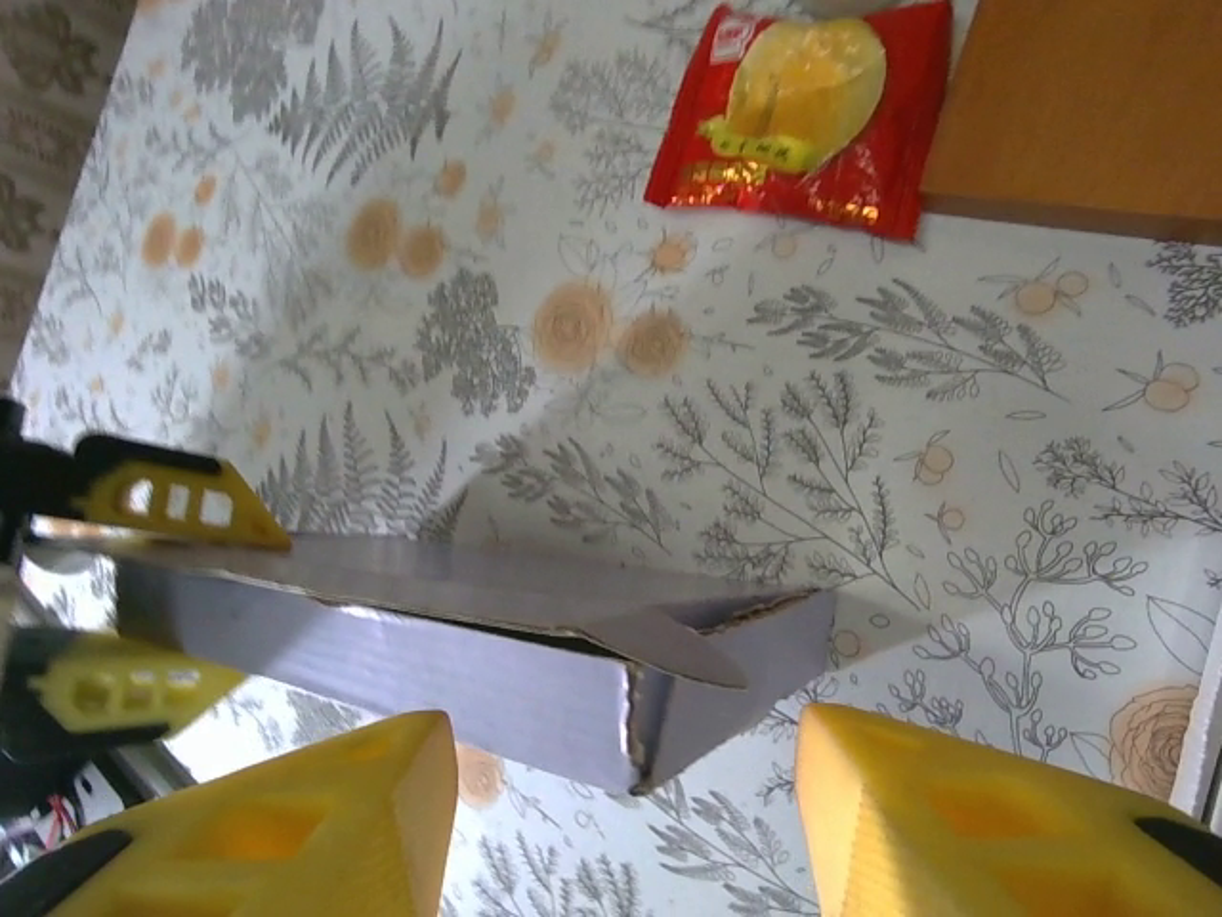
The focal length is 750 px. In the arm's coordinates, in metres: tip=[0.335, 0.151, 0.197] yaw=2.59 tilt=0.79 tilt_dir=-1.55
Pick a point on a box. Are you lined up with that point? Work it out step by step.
Box: at (592, 673)
Going straight down, the gripper lands at: (882, 653)
Gap right in the picture ≈ -0.030 m
Gap up in the picture ≈ 0.004 m
Picture right, in the arm's axes = (cos(yaw), sin(yaw)) = (cos(2.59), sin(2.59)) = (-0.852, 0.524)
Picture up, in the arm's axes = (-sin(yaw), cos(yaw)) = (-0.524, -0.852)
Move = gap right · picture right + gap up · picture up = -0.030 · (-0.852, 0.524) + 0.004 · (-0.524, -0.852) = (0.023, -0.019) m
Target = tip + move = (0.335, 0.151) + (0.023, -0.019) = (0.358, 0.132) m
Distance to move = √(0.023² + (-0.019)²) = 0.030 m
Lined up (within 0.02 m)? 0.030 ≥ 0.02, so no
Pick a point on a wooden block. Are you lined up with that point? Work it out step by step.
Wooden block: at (1083, 104)
Going straight down, the gripper lands at: (882, 653)
Gap right in the picture ≈ 0.078 m
Gap up in the picture ≈ 0.164 m
Picture right, in the arm's axes = (cos(yaw), sin(yaw)) = (cos(2.59), sin(2.59)) = (-0.852, 0.524)
Picture up, in the arm's axes = (-sin(yaw), cos(yaw)) = (-0.524, -0.852)
Move = gap right · picture right + gap up · picture up = 0.078 · (-0.852, 0.524) + 0.164 · (-0.524, -0.852) = (-0.152, -0.099) m
Target = tip + move = (0.335, 0.151) + (-0.152, -0.099) = (0.183, 0.052) m
Distance to move = √((-0.152)² + (-0.099)²) = 0.181 m
Lined up (within 0.02 m)? 0.181 ≥ 0.02, so no
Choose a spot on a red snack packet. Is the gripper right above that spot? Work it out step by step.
Red snack packet: at (799, 119)
Going straight down, the gripper lands at: (882, 653)
Gap right in the picture ≈ -0.009 m
Gap up in the picture ≈ 0.190 m
Picture right, in the arm's axes = (cos(yaw), sin(yaw)) = (cos(2.59), sin(2.59)) = (-0.852, 0.524)
Picture up, in the arm's axes = (-sin(yaw), cos(yaw)) = (-0.524, -0.852)
Move = gap right · picture right + gap up · picture up = -0.009 · (-0.852, 0.524) + 0.190 · (-0.524, -0.852) = (-0.092, -0.167) m
Target = tip + move = (0.335, 0.151) + (-0.092, -0.167) = (0.243, -0.016) m
Distance to move = √((-0.092)² + (-0.167)²) = 0.191 m
Lined up (within 0.02 m)? 0.191 ≥ 0.02, so no
